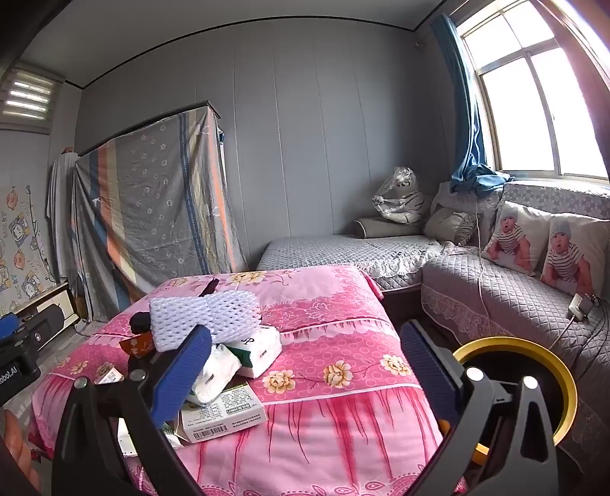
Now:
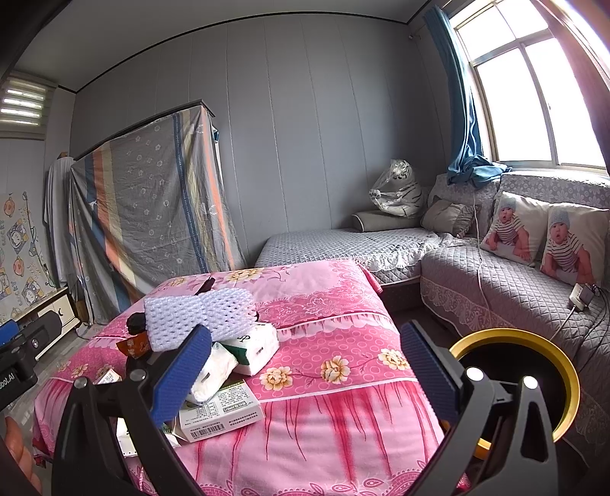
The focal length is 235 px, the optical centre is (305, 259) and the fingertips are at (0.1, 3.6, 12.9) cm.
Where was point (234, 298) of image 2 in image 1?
[239, 300]
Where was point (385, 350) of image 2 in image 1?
[387, 355]
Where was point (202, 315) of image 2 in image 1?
[208, 316]
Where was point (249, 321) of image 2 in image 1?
[253, 324]
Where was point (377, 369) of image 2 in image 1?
[379, 374]
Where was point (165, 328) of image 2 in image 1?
[170, 329]
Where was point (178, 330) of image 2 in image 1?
[183, 331]
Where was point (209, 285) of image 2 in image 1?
[213, 287]
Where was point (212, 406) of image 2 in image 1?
[215, 408]
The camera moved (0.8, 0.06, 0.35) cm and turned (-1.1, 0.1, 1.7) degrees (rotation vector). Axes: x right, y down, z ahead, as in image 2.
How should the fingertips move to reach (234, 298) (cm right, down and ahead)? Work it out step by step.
Match in image 1: (239, 300)
Lens distortion: small
Corrected for the turn = (239, 300) rotated by (1.1, -0.1, -1.7) degrees = (240, 297)
Shift in x = 240 - 234 = 6 px, too small to triangulate
Estimated depth ~ 29.7 cm
Right of the camera ~ -9.3 cm
Down from the camera ~ 5.0 cm
Offset = (right, down, depth) - fingertips = (-9.3, 5.0, 29.7) - (0.1, 3.6, 12.9) = (-9.4, 1.4, 16.8) cm
Between the fingers? no
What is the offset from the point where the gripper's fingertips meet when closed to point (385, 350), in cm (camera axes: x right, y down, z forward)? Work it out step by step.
Match in image 1: (387, 355)
Lens distortion: too large to triangulate
Estimated depth ~ 32.0 cm
Right of the camera ~ 12.0 cm
Down from the camera ~ 13.5 cm
Offset = (right, down, depth) - fingertips = (12.0, 13.5, 32.0) - (0.1, 3.6, 12.9) = (11.9, 9.9, 19.1) cm
Between the fingers? no
